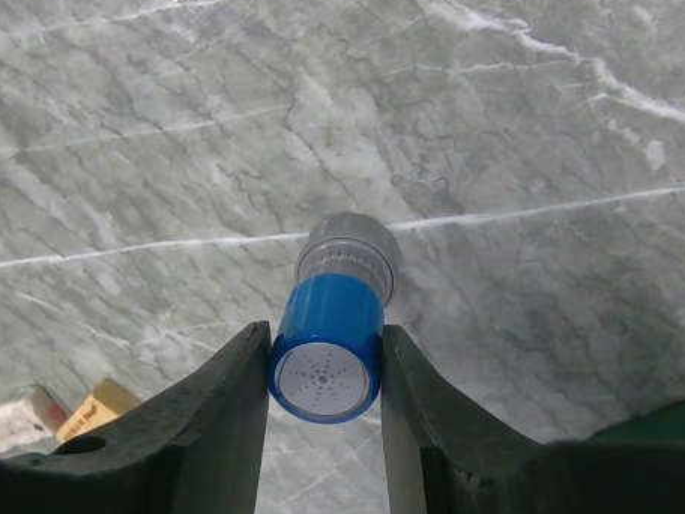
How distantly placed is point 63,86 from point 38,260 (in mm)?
67

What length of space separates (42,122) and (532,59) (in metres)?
0.153

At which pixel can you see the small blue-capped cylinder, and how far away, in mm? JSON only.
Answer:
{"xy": [329, 334], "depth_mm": 134}

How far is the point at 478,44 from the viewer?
164mm

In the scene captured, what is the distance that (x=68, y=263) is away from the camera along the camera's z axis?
0.705ft

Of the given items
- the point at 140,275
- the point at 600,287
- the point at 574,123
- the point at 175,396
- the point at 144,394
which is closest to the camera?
the point at 175,396

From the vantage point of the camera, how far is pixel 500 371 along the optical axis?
8.37 inches

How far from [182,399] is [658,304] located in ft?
0.535

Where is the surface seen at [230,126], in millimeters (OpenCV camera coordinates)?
(-35, -40, 184)

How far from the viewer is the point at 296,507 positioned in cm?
25.8

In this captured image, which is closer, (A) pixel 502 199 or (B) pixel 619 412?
(A) pixel 502 199

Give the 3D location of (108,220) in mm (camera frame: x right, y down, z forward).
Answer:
(-81, -13, 205)

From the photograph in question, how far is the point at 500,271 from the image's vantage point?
0.638 ft

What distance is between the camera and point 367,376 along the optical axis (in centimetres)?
13.5

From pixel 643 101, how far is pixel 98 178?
17.1 centimetres

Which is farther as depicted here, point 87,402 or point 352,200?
point 87,402

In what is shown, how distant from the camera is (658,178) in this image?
0.175m

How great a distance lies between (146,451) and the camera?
2.78 inches
